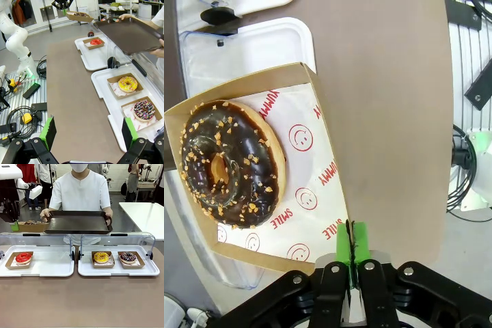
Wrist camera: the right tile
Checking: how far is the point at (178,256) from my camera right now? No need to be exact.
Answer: Maybe 187 cm.
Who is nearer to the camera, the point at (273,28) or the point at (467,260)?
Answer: The point at (273,28), I think.
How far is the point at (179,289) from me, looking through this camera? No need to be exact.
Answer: Its depth is about 209 cm.
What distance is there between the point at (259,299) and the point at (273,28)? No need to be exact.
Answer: That's roughly 41 cm.
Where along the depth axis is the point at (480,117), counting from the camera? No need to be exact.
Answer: The depth is 56 cm.
